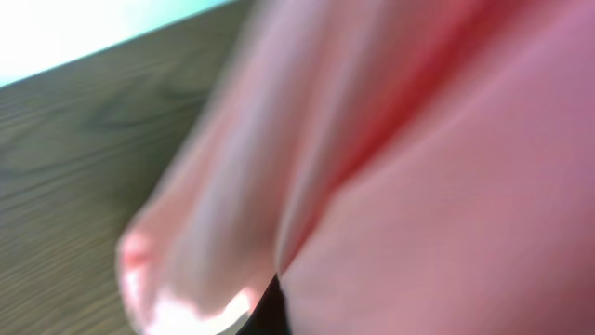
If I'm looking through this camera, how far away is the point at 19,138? The camera is 34.2 cm from the point at 19,138.
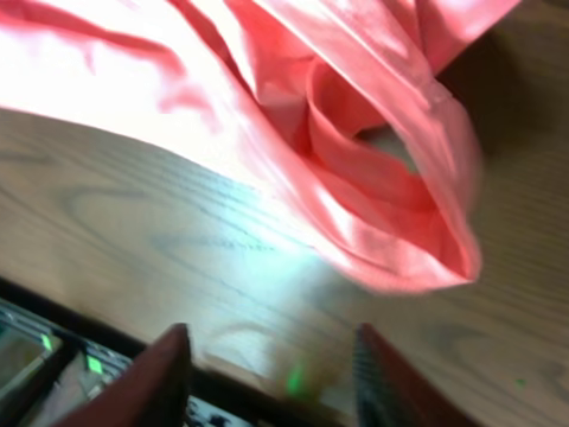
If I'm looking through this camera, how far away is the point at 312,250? The camera is 28.4 cm from the point at 312,250.
